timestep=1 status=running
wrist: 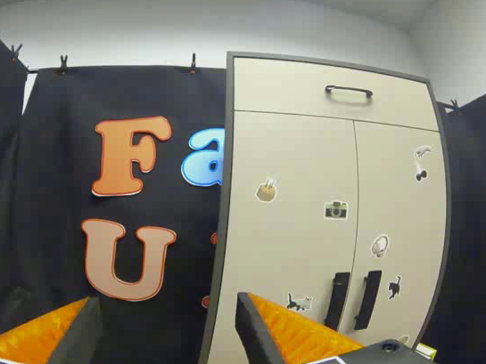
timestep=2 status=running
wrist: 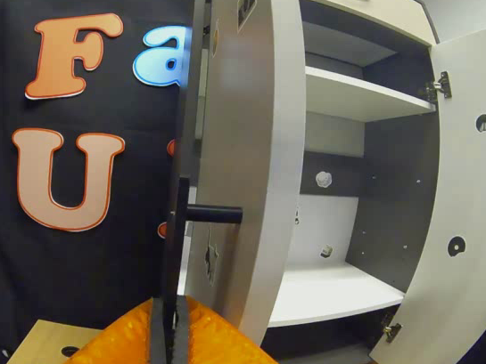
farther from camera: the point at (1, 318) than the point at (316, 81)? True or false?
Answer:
true
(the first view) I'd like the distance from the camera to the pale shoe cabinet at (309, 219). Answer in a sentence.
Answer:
The pale shoe cabinet at (309, 219) sits about 53.7 cm away.
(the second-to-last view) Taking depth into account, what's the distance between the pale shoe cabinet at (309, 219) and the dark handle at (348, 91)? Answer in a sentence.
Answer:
It comes to 34.3 cm.
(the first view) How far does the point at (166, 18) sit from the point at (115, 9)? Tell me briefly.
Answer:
Around 45.8 cm, point to point.
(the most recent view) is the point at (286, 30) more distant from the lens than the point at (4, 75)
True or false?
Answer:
false
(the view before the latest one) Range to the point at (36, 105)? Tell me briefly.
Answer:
Estimated at 86.7 cm.
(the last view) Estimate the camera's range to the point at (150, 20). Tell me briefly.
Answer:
70.0 cm, roughly.
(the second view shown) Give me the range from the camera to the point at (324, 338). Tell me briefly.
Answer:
Estimated at 65.4 cm.
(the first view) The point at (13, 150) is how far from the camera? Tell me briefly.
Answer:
Around 76.4 cm.
